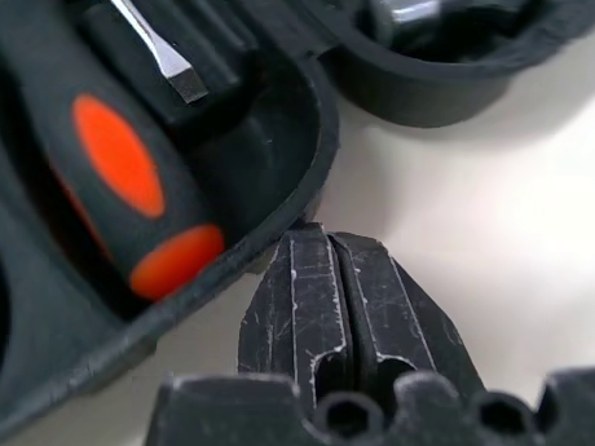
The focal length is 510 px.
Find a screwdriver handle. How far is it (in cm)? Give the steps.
Location: (118, 180)
Edges: (47, 158), (133, 101)
Size in pixels = sqrt((133 - 47)^2 + (158 - 101)^2) = 103 px
True size: about 2.2 cm
Depth = focal length * true size / size in pixels = 510 * 2.2 / 103 = 10.9 cm
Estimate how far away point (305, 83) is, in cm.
11.7
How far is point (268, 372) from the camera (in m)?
0.062
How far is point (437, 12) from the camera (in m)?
0.123
